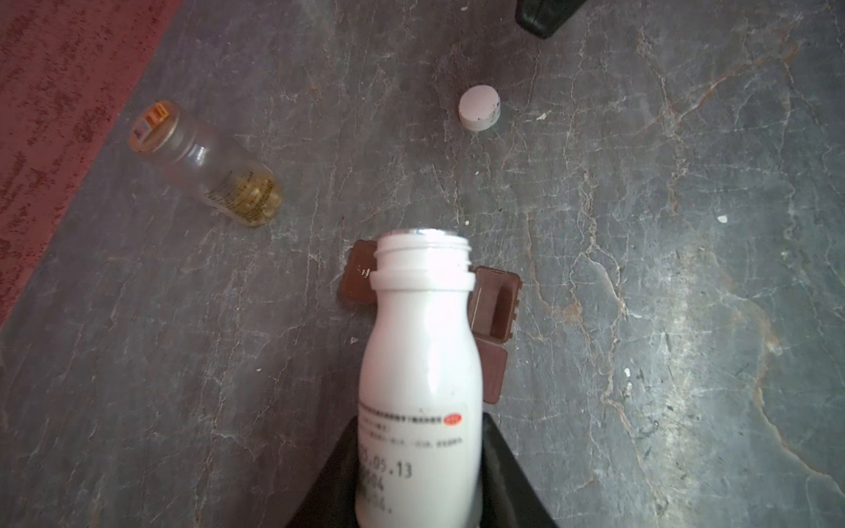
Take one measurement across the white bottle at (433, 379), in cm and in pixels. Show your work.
Actual size ≈ 3.1 cm
Opposite edges: (360, 377), (481, 381)
Size in pixels = √((481 − 360)² + (381 − 377)²) = 121 px
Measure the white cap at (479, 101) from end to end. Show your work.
Actual size ≈ 3.4 cm
Opposite edges: (479, 85), (479, 130)
Size in pixels = 130 − 85 = 45 px
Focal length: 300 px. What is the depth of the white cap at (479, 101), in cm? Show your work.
Depth = focal length × actual size ÷ size in pixels = 300 × 3.4 ÷ 45 = 22.7 cm
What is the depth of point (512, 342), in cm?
18.4
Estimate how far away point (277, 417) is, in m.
0.21
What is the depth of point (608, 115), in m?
0.21
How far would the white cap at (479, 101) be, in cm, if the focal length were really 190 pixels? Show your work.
Depth = focal length × actual size ÷ size in pixels = 190 × 3.4 ÷ 45 = 14.4 cm
